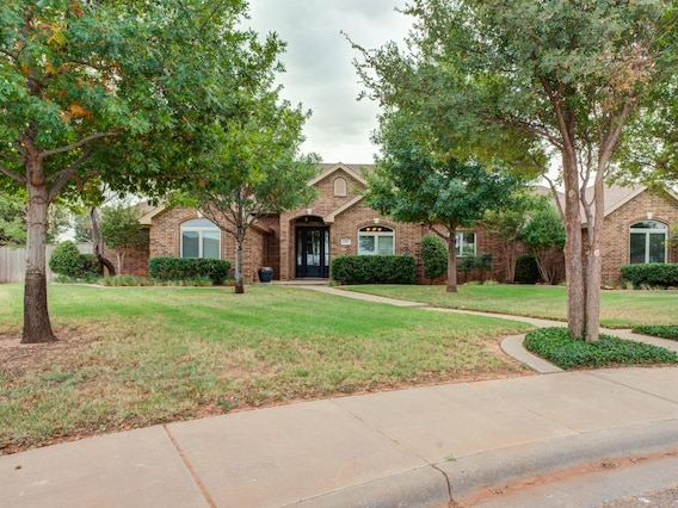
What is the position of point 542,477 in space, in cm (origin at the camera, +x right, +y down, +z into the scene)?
(142, 157, 330)

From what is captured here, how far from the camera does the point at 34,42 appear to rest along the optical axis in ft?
17.7

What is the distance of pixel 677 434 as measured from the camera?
3889 mm

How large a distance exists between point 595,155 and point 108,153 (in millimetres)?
7883

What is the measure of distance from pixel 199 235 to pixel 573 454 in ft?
63.7

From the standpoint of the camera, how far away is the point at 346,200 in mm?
23327

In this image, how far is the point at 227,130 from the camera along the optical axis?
27.6 ft

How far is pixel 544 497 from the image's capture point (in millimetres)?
3043

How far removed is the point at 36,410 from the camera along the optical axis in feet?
13.7

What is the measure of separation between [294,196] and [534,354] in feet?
34.0

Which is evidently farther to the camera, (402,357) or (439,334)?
(439,334)

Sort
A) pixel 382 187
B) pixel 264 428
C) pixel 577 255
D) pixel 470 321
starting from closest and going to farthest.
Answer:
pixel 264 428 < pixel 577 255 < pixel 470 321 < pixel 382 187

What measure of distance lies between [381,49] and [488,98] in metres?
1.84

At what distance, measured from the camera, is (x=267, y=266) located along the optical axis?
78.2ft

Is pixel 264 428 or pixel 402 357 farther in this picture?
pixel 402 357

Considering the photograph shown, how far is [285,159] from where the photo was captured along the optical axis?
47.4 ft

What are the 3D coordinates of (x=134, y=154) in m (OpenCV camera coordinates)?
(-2.91, -1.42, 6.90)

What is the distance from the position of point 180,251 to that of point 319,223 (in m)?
6.71

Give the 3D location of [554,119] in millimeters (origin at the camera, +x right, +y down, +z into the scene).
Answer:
(3392, -2113, 7416)

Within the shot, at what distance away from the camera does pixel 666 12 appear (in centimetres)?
597

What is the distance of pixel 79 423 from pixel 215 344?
9.94 ft

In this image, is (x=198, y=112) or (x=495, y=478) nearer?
(x=495, y=478)

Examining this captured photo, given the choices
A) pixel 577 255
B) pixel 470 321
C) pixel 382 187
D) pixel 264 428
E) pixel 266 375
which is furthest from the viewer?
pixel 382 187
